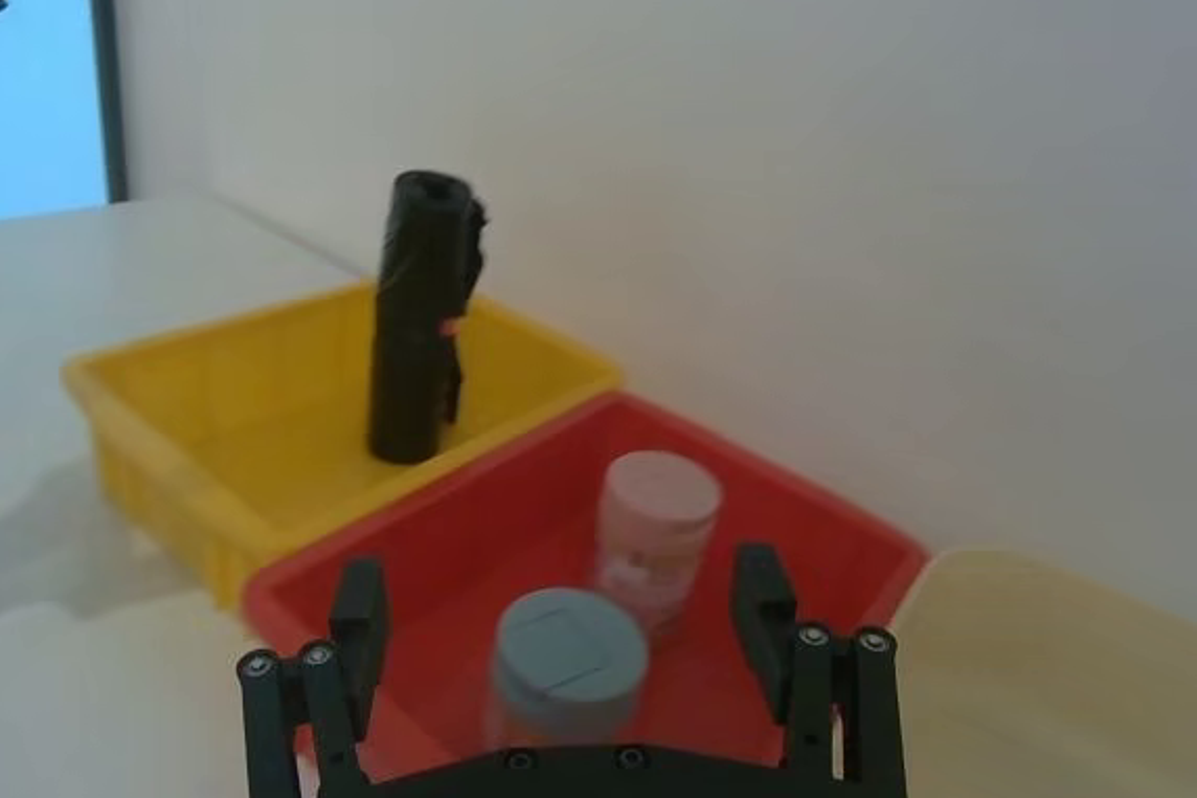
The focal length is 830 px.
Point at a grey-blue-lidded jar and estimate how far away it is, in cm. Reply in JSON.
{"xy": [572, 652], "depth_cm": 26.5}
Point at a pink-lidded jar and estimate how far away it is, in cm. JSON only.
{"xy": [660, 499], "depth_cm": 34.5}
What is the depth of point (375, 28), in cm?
60.8
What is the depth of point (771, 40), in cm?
43.2
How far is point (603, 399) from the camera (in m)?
0.44
